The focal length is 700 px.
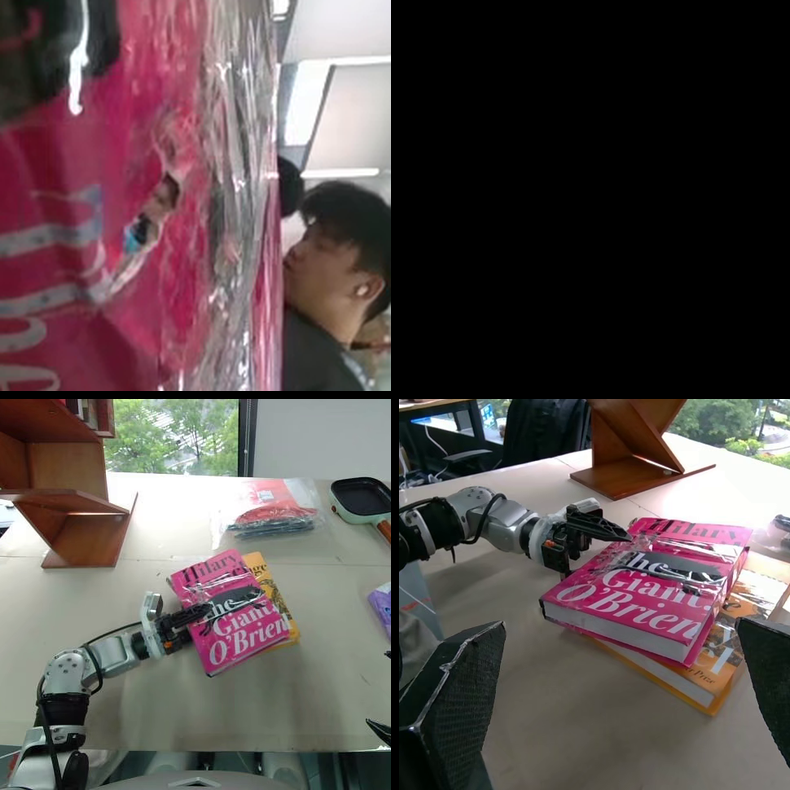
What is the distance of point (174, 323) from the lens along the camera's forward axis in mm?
67

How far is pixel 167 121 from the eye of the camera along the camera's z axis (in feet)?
0.216

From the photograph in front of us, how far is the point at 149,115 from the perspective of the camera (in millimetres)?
62

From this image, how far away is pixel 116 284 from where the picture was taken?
5.8 centimetres

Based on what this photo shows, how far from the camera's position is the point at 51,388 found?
0.191ft

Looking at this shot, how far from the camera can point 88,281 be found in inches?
2.21

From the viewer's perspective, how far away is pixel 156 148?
0.209ft

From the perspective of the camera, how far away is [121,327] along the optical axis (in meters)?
0.059
